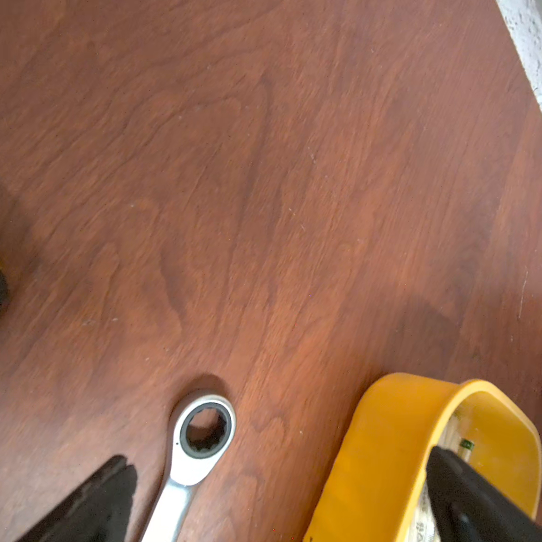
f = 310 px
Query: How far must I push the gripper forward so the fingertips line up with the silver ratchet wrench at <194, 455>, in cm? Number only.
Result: 3.4
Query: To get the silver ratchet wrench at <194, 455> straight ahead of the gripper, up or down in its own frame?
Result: down
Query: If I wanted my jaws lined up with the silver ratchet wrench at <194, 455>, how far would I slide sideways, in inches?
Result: left: 1.7
